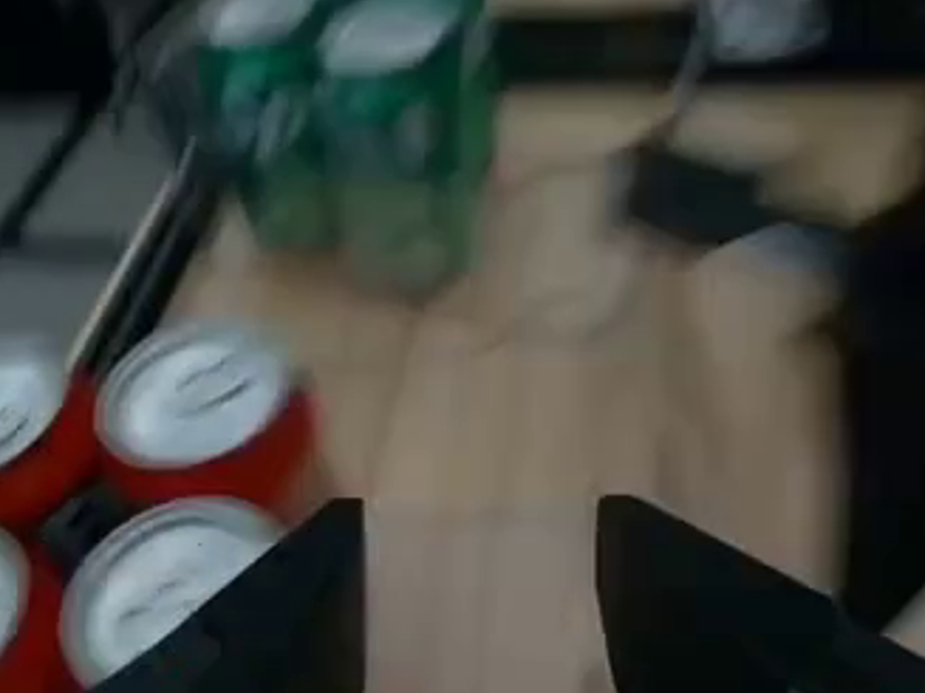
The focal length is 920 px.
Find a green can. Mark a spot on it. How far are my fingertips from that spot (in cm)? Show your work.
Where the fingertips would meet: at (470, 542), depth ≈ 11.0 cm
Green can: at (256, 38), depth ≈ 36.8 cm
Forward = object depth − fingertip depth = 36.8 − 11.0 = 25.8 cm
Right of the fingertips ≈ -6.2 cm
Down from the fingertips ≈ -15.7 cm
Total distance = √(forward² + right² + down²) = √(25.8² + (-6.2)² + (-15.7)²) = 30.8 cm
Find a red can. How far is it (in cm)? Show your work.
Pixel: (205, 411)
Edge pixels: (97, 403), (316, 433)
Size in pixels = √((316 − 97)² + (433 − 403)²) = 221 px
Real size ≈ 5.9 cm
Distance from the camera = focal length × real size ÷ size in pixels = 920 × 5.9 ÷ 221 = 24.6 cm
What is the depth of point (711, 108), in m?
0.50
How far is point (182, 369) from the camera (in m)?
0.25
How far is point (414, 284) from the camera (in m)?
0.44
